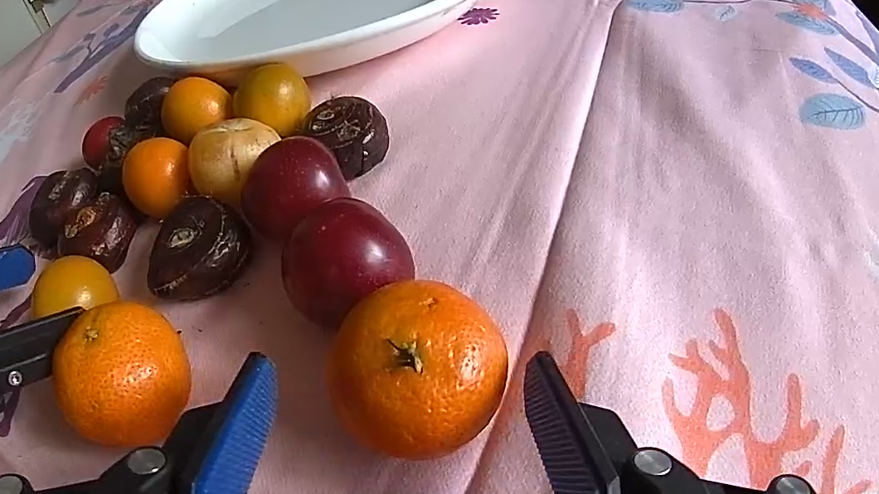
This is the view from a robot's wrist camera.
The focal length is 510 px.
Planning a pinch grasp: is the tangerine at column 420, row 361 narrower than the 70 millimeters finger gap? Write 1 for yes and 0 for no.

1

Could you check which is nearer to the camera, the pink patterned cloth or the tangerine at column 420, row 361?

the tangerine

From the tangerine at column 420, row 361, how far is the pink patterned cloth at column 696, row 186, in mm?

approx. 129 millimeters

